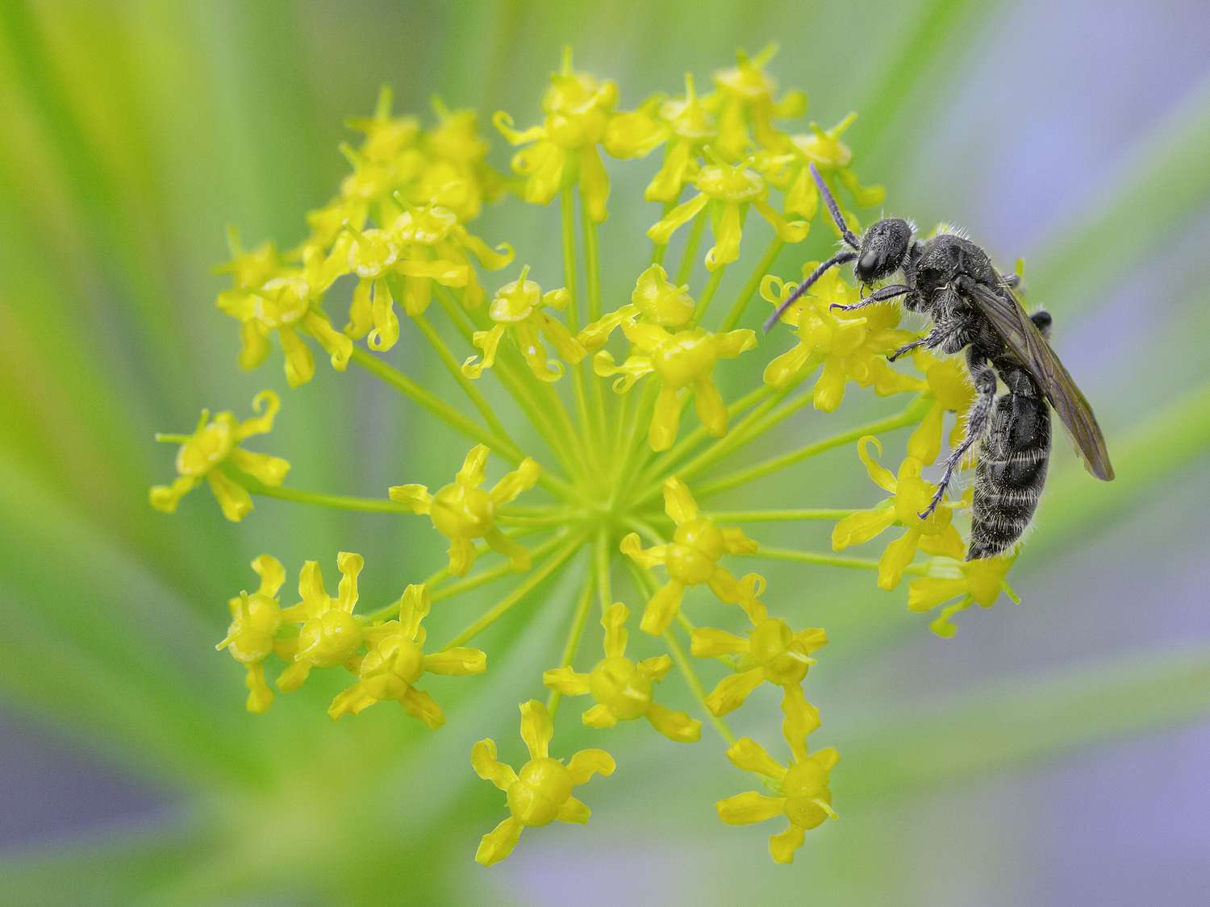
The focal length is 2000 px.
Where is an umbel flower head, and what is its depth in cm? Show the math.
Pixel: (592, 428)
Endpoints: (435, 101), (786, 858)
Size in the image = √((786 − 435)² + (858 − 101)²) = 834 px
True size ≈ 2.0 cm
Depth = focal length × true size / size in the image = 2000 × 2.0 / 834 = 4.8 cm
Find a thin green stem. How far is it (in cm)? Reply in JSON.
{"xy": [573, 323], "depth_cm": 4.7}
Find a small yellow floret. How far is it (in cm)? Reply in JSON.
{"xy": [786, 783], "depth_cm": 4.6}
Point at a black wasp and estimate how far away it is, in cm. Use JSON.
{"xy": [990, 357], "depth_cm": 5.0}
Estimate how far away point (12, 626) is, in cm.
5.5
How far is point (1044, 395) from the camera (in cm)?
5.0
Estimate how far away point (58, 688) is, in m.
0.056
